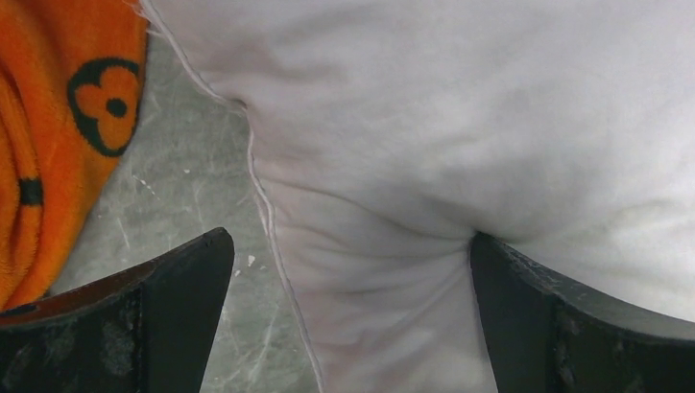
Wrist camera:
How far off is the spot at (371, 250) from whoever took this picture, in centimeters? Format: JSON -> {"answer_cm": 14.1}
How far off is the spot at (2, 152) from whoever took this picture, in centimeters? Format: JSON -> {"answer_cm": 21.5}
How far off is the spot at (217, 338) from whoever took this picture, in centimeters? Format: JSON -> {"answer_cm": 29.2}
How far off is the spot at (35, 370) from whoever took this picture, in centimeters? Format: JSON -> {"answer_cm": 6.4}
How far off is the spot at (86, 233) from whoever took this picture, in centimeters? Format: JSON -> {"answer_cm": 26.2}
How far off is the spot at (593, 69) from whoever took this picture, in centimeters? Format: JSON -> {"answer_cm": 12.4}
